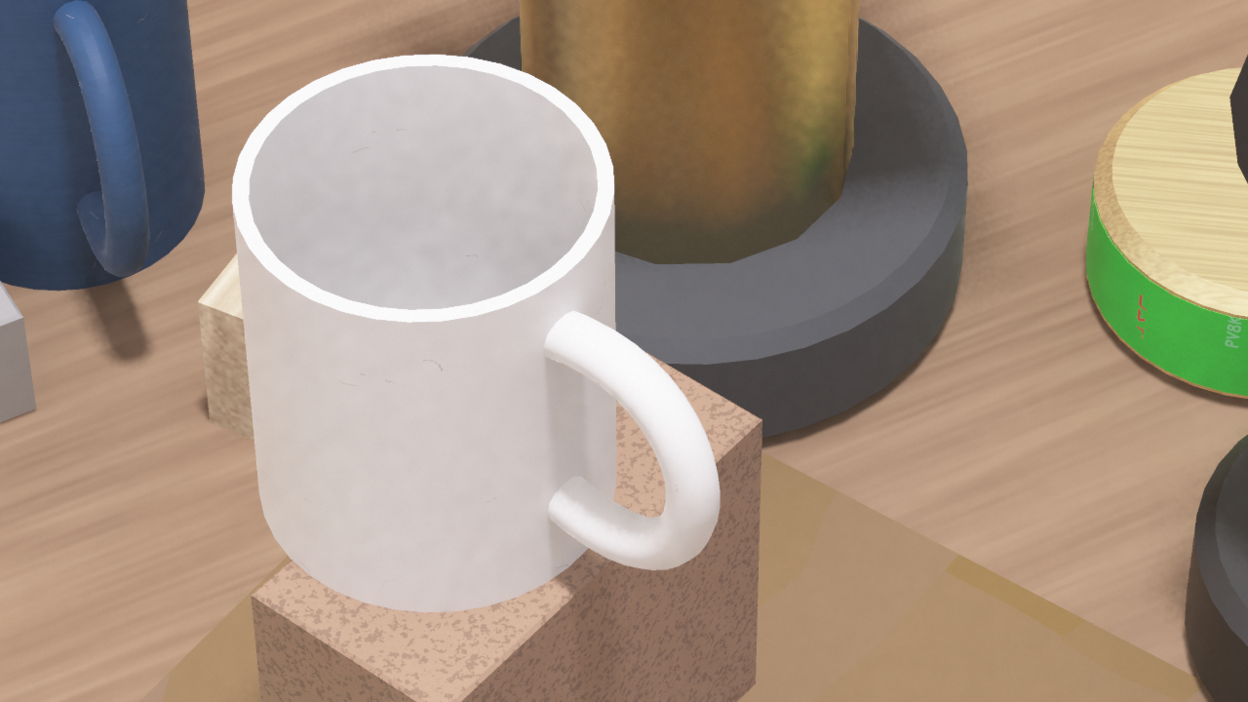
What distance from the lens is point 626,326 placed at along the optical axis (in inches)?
41.17

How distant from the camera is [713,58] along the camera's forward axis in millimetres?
1013

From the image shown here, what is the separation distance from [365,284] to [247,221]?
0.069 metres

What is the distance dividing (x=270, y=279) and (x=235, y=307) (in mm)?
215

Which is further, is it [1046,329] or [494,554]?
[1046,329]

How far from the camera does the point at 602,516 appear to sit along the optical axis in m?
0.862

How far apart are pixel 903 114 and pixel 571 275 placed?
0.277 metres

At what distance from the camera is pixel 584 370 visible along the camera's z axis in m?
0.831

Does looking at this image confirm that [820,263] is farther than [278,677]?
Yes

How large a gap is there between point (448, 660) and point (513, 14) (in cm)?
33.5

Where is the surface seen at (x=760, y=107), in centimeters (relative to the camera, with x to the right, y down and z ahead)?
(3.0, -5.4, 102.8)

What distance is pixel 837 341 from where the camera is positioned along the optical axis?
105.1cm

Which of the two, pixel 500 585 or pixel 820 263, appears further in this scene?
pixel 820 263

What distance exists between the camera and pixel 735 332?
3.426ft

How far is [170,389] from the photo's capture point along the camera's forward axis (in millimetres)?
1082

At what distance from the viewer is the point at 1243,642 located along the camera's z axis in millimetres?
986

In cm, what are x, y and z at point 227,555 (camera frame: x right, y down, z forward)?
(-9.0, 4.6, 104.6)

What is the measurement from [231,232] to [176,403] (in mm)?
57

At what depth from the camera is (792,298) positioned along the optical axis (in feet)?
3.450

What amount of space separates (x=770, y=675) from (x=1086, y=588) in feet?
0.250

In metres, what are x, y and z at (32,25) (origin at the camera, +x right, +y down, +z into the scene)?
(-0.134, -0.074, 1.042)
